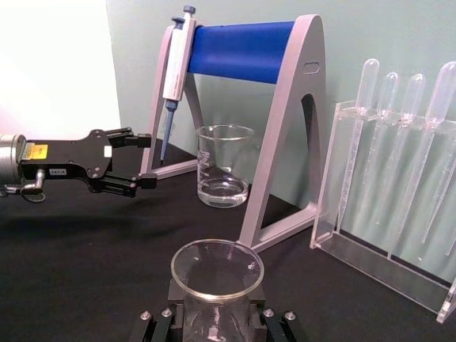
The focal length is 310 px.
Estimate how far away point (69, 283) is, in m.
0.349
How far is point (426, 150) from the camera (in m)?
0.330
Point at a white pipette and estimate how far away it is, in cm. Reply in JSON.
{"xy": [370, 67], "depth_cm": 31.0}
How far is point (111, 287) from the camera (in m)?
0.343
